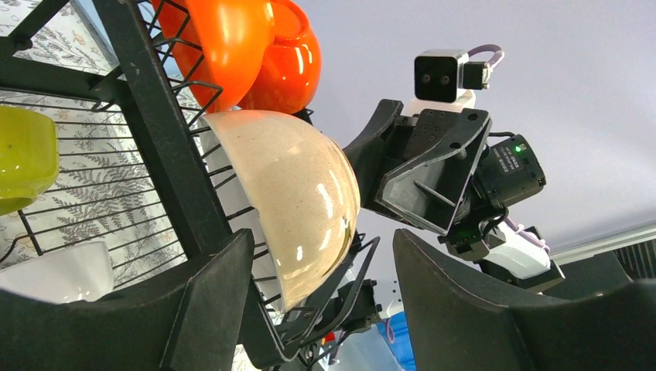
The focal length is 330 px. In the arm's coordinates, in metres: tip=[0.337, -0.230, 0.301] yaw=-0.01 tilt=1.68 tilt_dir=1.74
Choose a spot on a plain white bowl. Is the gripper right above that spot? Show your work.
Plain white bowl: pixel (66, 276)
Spot straight below the gripper: (322, 231)
Gap right in the picture ≈ -0.027 m
Gap up in the picture ≈ 0.024 m (as if seen from straight overhead; perspective puts the point's pixel below the landing spot)
Picture right, in the arm's axes = (cos(yaw), sin(yaw)) = (cos(-0.01), sin(-0.01)) = (1.000, -0.010)
Picture up, in the arm's axes = (-sin(yaw), cos(yaw)) = (0.010, 1.000)
Move = gap right · picture right + gap up · picture up = -0.027 · (1.000, -0.010) + 0.024 · (0.010, 1.000) = (-0.027, 0.024) m
Goal = tip + move = (0.337, -0.230) + (-0.027, 0.024) = (0.310, -0.206) m
Length of the move = √((-0.027)² + 0.024²) = 0.036 m
Lined up (within 0.02 m)? 0.036 ≥ 0.02, so no
